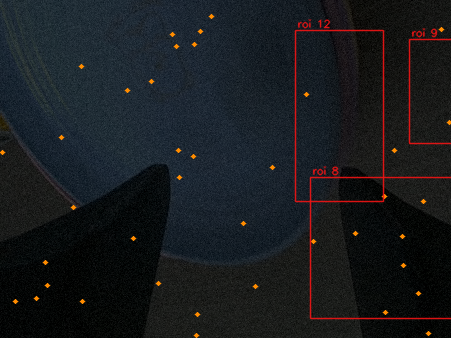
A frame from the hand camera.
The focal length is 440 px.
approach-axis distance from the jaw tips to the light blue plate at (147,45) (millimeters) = 69
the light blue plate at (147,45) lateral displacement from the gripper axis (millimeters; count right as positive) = -48
